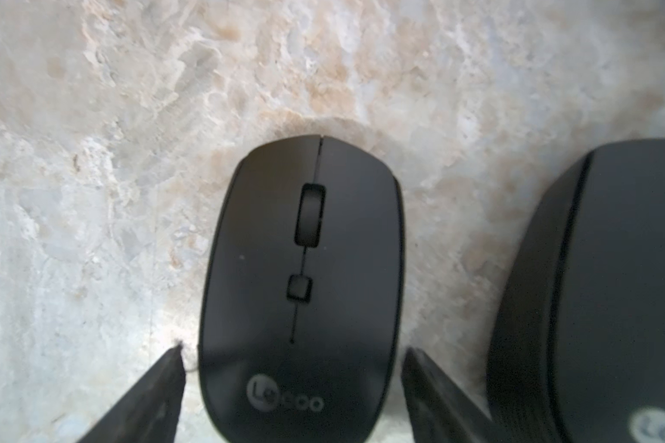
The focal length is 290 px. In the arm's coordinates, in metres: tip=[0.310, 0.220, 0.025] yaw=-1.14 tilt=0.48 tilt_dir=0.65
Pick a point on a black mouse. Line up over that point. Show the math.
Black mouse: pixel (301, 290)
Where the gripper would land: (306, 366)
Offset right in the image ≈ 0.000 m
Offset up in the image ≈ 0.027 m
Image right, in the arm's axes = (cos(yaw), sin(yaw)) = (cos(-1.14), sin(-1.14)) = (0.418, -0.909)
Image up, in the arm's axes = (-sin(yaw), cos(yaw)) = (0.909, 0.418)
Move = offset right × image right + offset up × image up = 0.000 × (0.418, -0.909) + 0.027 × (0.909, 0.418) = (0.025, 0.011) m
Target = tip + move = (0.310, 0.220) + (0.025, 0.011) = (0.335, 0.231) m
Length of the move = √(0.025² + 0.011²) = 0.027 m
Lined up already (within 0.02 m)? 0.027 ≥ 0.02, so no
